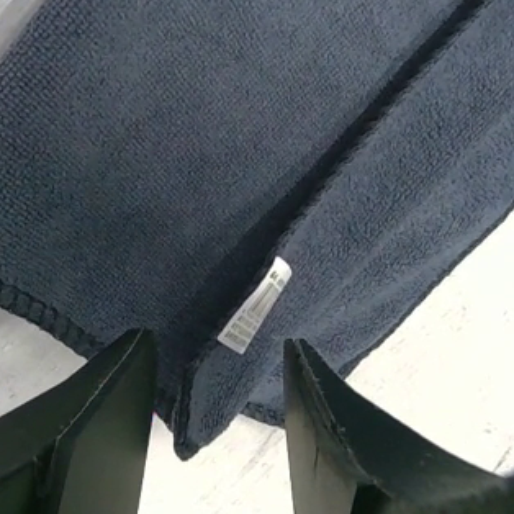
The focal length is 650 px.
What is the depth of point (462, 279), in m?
0.22
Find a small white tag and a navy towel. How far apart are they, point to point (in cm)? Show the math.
Small white tag: pixel (244, 324), depth ~ 17.3 cm
Navy towel: pixel (320, 72), depth ~ 15.5 cm
Offset across the image ~ 6.5 cm
Depth offset = 17.3 - 15.5 = 1.8 cm
Total distance = sqrt(offset across the image**2 + depth offset**2) = sqrt(6.5**2 + 1.8**2) = 6.7 cm
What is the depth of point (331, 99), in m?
0.16
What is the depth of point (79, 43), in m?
0.13
